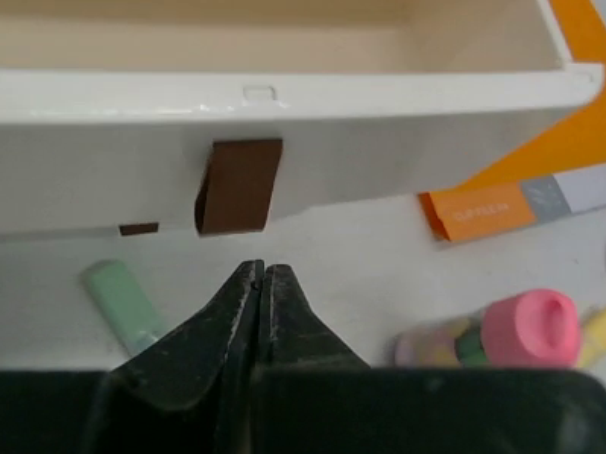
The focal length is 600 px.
Tell me: the brown handle seen at (239,184) or the green highlighter seen at (123,302), which is nearer the camera? The brown handle.
Tell me: the spot at pixel (529,6) or the spot at pixel (101,176), which is nearer the camera? The spot at pixel (101,176).
Tell me: the spot at pixel (582,131) or the spot at pixel (547,37), which is nearer the camera? The spot at pixel (547,37).
Tell me: the spot at pixel (84,213) or the spot at pixel (73,333), which is nearer the camera? The spot at pixel (84,213).
